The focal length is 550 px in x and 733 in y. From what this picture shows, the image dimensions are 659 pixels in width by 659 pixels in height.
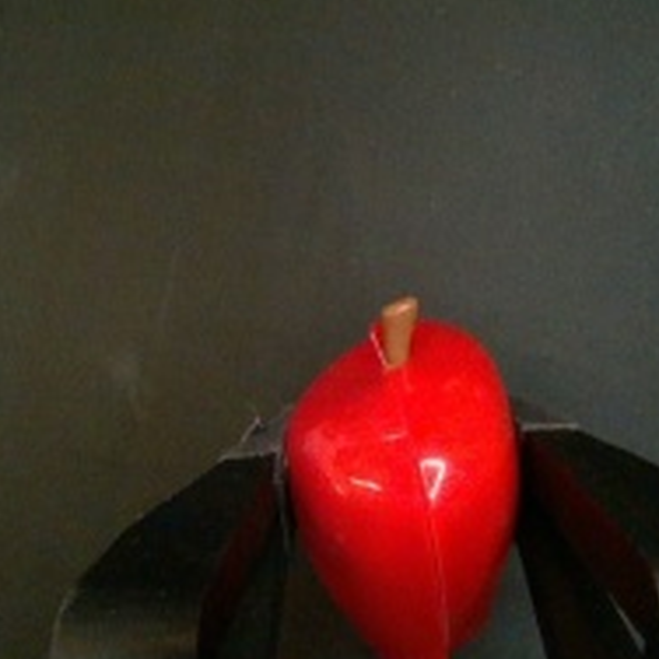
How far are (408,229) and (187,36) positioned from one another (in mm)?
102

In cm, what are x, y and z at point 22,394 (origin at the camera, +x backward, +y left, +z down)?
(-20.3, 11.0, 1.8)

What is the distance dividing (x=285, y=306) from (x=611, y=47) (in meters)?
0.139

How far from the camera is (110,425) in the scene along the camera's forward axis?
19.8cm

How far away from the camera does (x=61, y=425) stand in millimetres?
200

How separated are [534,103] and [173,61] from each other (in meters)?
0.136

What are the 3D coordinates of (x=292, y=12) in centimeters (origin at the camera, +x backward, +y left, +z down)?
(-21.4, 1.4, -9.0)

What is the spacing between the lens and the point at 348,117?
20.5 cm

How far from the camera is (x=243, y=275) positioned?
20.1 cm

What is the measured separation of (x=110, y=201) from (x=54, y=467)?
75 mm

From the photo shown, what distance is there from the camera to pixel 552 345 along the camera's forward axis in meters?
0.184

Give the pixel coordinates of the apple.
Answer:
(408,527)

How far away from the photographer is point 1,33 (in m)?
0.227

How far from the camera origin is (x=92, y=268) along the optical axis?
0.207m

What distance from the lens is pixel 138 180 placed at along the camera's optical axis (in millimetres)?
211
